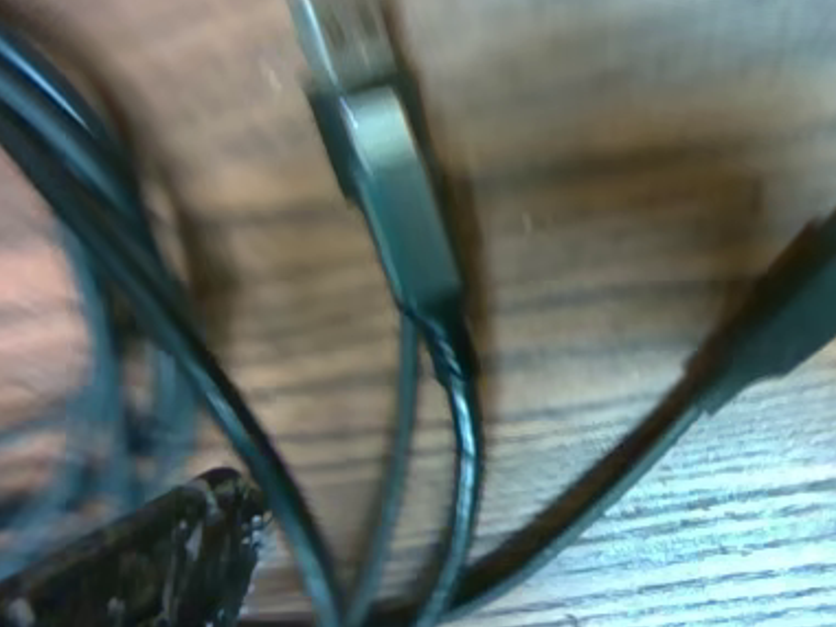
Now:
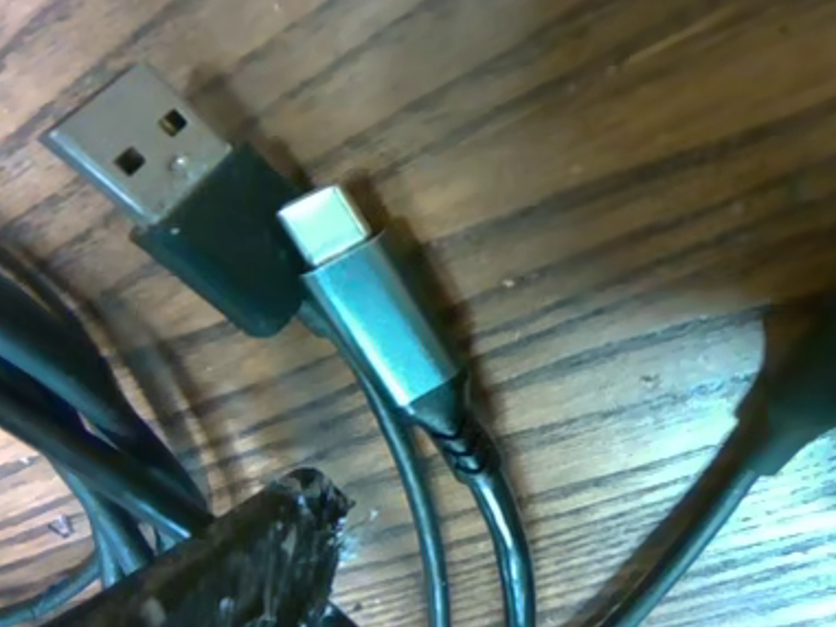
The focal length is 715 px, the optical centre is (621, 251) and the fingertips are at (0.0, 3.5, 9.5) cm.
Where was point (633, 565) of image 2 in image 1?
[562, 500]
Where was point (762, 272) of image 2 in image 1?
[725, 251]
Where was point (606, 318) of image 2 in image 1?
[597, 269]
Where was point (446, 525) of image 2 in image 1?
[418, 429]
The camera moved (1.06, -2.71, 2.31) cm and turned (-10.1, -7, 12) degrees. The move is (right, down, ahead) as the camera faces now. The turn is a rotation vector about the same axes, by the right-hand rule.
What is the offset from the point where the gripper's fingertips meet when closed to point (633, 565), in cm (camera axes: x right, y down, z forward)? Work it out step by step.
Match in image 1: (562, 500)
Lens distortion: small
With the camera's turn undone = (562, 500) rotated by (10.1, 7, -12) degrees = (688, 364)
Parallax in y = 364 − 565 = -201 px
Pixels from centre = 364 − 251 = 113 px
Depth = (focal length × move down − pixels from centre × move ahead) / parallax = (715 × (-2.71) − 113 × 2.31) / (-201) = (-1937.65 − 261.03) / (-201) = -2198.68 / (-201) = 10.9 cm
Right of the camera = (x − centre x) × depth / focal length = (633 − 621) × 10.9 / 715 = 0.2 cm
Down from the camera = (y − centre y) × depth / focal length = (565 − 251) × 10.9 / 715 = 4.8 cm
From the fingertips = (right, down, depth) − fingertips = (0.2, 4.8, 10.9) − (0.0, 3.5, 9.5) = (0.2, 1.3, 1.4) cm
Between the fingers? no
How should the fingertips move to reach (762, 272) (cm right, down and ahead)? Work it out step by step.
Match in image 1: (725, 251)
Lens distortion: small
With the camera's turn undone = (725, 251) rotated by (10.1, 7, -12) degrees = (803, 91)
Parallax in y = 91 − 272 = -181 px
Pixels from centre = 91 − 251 = -160 px
Depth = (focal length × move down − pixels from centre × move ahead) / parallax = (715 × (-2.71) − (-160) × 2.31) / (-181) = (-1937.65 − (-369.6)) / (-181) = -1568.05 / (-181) = 8.7 cm
Right of the camera = (x − centre x) × depth / focal length = (762 − 621) × 8.7 / 715 = 1.7 cm
Down from the camera = (y − centre y) × depth / focal length = (272 − 251) × 8.7 / 715 = 0.3 cm
From the fingertips = (right, down, depth) − fingertips = (1.7, 0.3, 8.7) − (0.0, 3.5, 9.5) = (1.7, -3.2, -0.8) cm
Between the fingers? no
